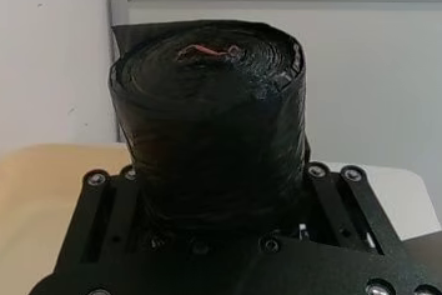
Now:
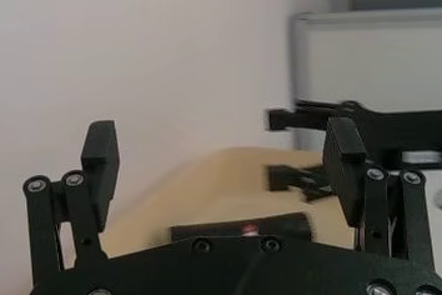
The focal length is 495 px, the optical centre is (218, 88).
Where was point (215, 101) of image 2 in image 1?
[15, 91]
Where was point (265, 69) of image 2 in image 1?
[79, 51]
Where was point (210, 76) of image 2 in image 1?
[7, 61]
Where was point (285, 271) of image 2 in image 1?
on the gripper
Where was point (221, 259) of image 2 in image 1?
on the gripper
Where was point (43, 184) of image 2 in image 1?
on the gripper
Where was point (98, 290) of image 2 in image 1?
on the gripper
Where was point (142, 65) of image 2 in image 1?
out of view
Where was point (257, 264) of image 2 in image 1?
on the gripper
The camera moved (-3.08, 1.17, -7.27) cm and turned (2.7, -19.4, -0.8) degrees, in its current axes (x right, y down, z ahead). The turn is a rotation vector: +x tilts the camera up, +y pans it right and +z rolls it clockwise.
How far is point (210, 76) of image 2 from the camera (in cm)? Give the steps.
Match in image 1: (7, 61)
Lens distortion: small
Corrected for the turn = (7, 61) rotated by (-2.7, 19.4, 0.8) degrees = (186, 84)
Disparity in x = 186 - 210 = -24 px
Pixels from centre = 186 - 218 = -32 px
Depth = (focal length * move right - pixels from centre * move ahead) / disparity = (495 * (-3.08) - (-32) * (-7.27)) / (-24) = (-1524.6 - 232.64) / (-24) = -1757.24 / (-24) = 73.2 cm
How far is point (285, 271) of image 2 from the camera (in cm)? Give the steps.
Match in image 1: it moves with the camera, so can't triangulate
Depth by eye ≈ 10.6 cm
